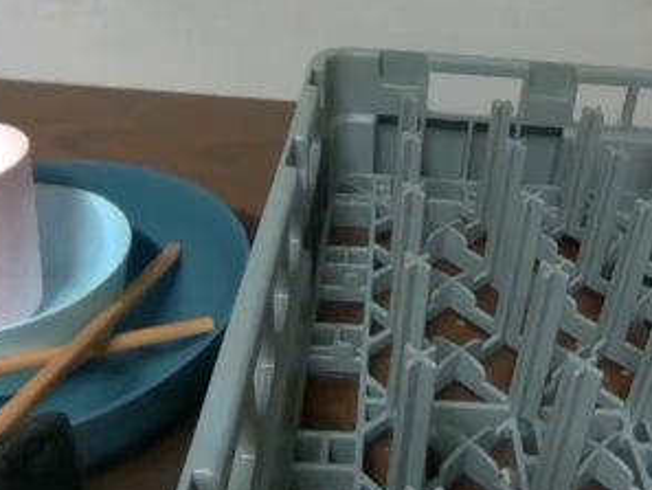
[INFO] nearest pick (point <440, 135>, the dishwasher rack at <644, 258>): dishwasher rack at <644, 258>
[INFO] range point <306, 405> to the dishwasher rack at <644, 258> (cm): 17
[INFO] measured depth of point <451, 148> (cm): 44
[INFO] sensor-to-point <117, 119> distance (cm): 58
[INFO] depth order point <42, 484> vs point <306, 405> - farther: point <306, 405>
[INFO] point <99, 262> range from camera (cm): 37
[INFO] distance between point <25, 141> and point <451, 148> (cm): 24
